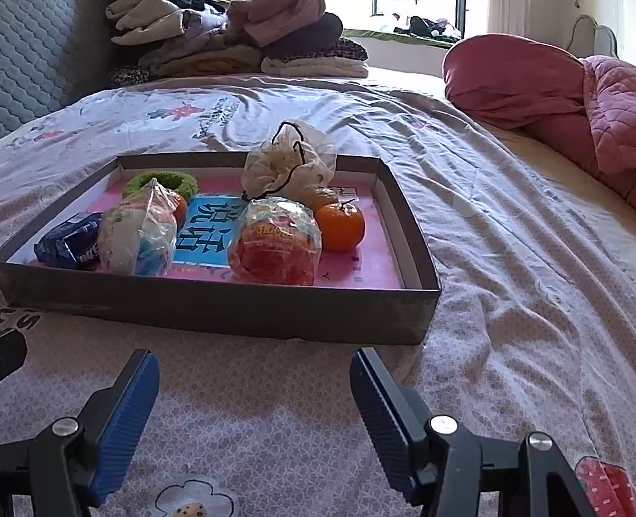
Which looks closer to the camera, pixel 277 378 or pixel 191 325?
pixel 277 378

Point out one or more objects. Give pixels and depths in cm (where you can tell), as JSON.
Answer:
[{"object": "shallow box", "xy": [214, 309], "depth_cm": 18.2}, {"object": "tangerine", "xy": [340, 225], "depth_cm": 24.9}, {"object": "green ring", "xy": [166, 179]}, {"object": "bed", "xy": [522, 263], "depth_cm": 25.5}]

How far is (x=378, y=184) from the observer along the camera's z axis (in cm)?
35.8

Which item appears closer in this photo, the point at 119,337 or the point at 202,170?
the point at 119,337

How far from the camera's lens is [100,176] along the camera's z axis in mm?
327

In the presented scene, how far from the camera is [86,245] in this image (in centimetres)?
21.5

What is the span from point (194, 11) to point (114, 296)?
136.3 cm

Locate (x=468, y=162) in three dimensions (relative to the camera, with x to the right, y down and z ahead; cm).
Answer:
(22.3, -13.7, 47.4)

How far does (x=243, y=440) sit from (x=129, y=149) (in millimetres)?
448

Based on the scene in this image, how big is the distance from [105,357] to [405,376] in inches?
6.32

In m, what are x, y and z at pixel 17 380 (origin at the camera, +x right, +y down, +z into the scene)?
(-0.161, 0.069, 0.135)

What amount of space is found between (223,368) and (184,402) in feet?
0.091

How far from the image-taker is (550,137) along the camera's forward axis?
645 mm

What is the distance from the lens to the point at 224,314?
18.4 centimetres

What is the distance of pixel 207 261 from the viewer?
0.241 m

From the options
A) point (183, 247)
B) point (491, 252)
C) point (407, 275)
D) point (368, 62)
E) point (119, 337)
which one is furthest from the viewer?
point (368, 62)

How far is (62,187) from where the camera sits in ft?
1.102

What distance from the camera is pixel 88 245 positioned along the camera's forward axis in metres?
0.217
